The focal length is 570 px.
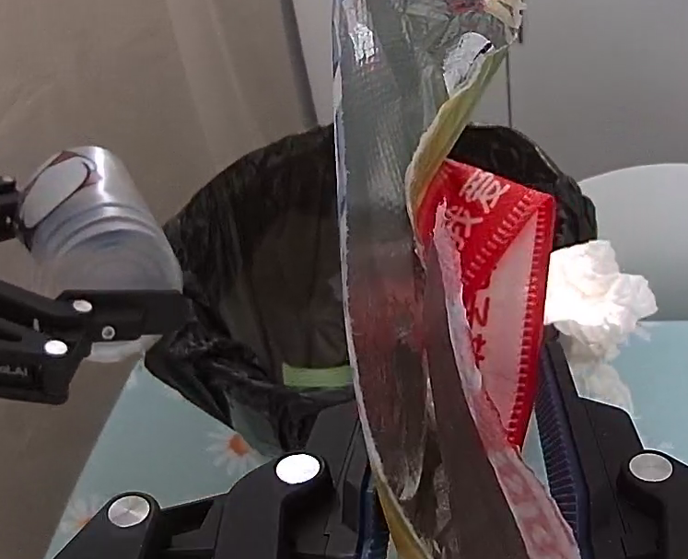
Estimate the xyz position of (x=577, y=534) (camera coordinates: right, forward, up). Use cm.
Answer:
(3.1, 7.0, -3.7)

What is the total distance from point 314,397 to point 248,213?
7.86 inches

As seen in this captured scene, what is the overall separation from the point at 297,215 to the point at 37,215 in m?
0.239

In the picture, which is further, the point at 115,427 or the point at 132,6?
the point at 132,6

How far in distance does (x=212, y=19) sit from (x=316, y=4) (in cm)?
37.0

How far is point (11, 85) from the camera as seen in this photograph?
1.867 feet

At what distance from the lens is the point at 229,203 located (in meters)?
0.385

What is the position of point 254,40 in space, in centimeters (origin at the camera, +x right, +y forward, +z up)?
(-20.5, 111.4, 49.1)

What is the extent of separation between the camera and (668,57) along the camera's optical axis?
3.454ft

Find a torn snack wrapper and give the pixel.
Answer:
(437, 253)

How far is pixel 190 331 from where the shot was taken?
0.271 meters

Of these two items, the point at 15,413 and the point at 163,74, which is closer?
the point at 15,413

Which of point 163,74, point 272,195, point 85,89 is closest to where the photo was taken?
point 272,195

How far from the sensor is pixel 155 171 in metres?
0.857

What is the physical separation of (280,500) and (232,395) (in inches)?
7.49

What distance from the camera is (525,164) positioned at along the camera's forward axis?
326mm

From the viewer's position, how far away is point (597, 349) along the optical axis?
0.230 metres

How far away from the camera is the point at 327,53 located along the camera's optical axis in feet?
4.293
